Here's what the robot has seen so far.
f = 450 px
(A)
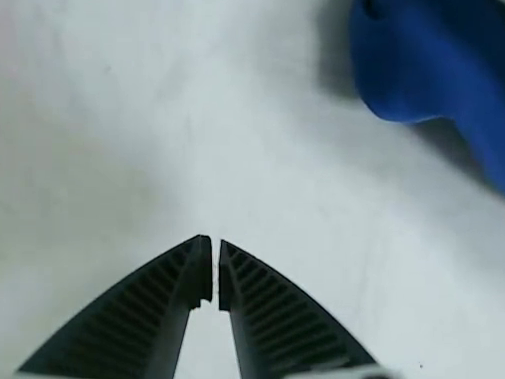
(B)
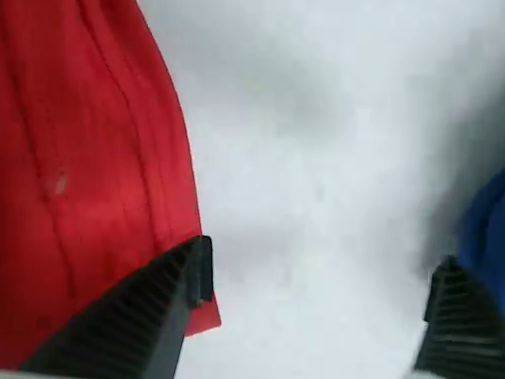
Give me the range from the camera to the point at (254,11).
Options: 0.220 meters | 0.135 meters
0.135 meters
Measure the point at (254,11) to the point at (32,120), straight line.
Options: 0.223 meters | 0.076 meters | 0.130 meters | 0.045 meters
0.076 meters
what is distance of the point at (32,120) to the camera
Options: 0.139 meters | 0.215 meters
0.139 meters
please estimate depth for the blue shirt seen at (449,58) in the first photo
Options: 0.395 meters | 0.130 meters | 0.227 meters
0.130 meters
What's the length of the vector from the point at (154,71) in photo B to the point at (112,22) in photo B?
0.018 meters
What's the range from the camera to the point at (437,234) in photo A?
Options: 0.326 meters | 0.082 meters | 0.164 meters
0.164 meters
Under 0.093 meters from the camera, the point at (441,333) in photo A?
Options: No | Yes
No
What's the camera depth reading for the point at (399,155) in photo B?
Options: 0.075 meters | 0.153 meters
0.153 meters
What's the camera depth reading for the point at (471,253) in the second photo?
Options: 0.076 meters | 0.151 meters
0.151 meters
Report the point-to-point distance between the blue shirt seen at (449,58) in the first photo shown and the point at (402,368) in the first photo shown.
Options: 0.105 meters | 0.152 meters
0.105 meters
